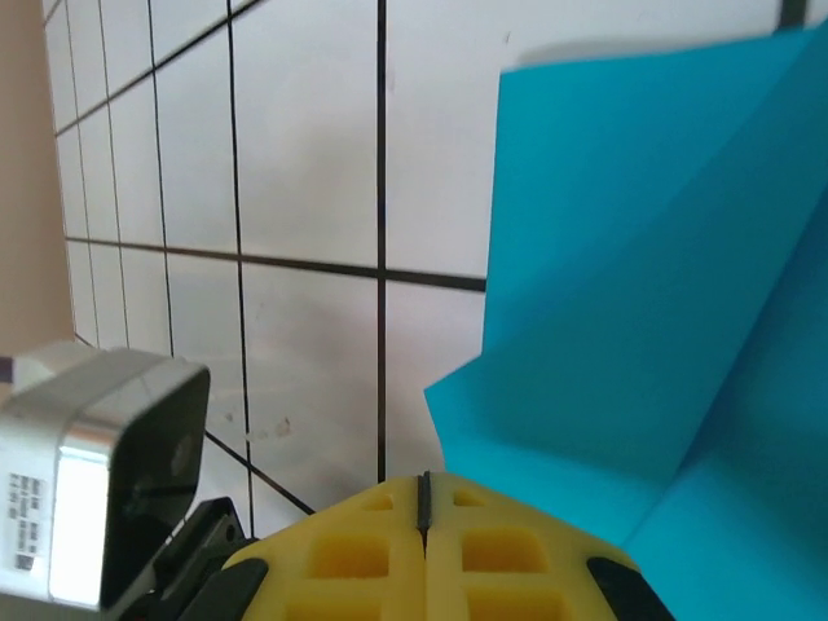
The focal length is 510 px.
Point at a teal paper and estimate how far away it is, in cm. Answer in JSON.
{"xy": [576, 417], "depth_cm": 10.9}
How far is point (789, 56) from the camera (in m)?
0.08
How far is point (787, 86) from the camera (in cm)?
7.7
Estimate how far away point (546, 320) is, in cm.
11.2
